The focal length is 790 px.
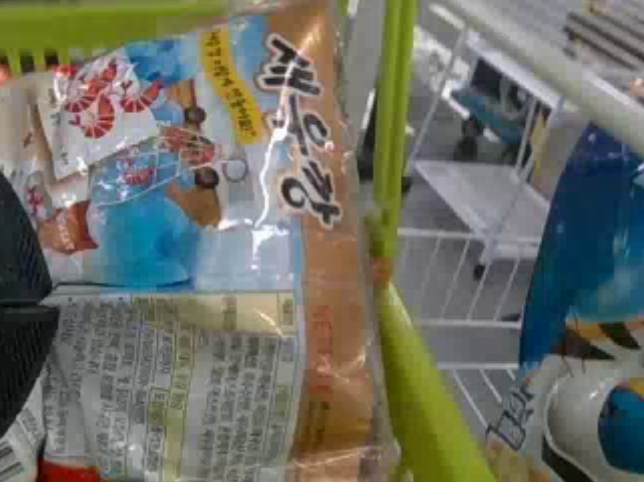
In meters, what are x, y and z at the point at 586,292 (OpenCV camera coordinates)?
(0.143, 0.028, 0.427)

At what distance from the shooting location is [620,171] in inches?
16.45

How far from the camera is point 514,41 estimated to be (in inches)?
11.86

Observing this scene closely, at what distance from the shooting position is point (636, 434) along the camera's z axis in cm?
37.2

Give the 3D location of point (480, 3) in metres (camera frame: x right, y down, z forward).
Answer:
(0.066, -0.099, 0.337)

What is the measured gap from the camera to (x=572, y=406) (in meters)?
0.405

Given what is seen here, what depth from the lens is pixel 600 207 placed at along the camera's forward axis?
42.6 cm

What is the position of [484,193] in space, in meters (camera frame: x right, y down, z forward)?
(0.504, -0.143, 2.481)

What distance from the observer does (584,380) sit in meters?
0.407

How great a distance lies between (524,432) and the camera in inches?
16.76

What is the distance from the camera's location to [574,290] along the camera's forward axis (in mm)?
436

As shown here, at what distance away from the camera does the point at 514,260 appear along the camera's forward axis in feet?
7.272
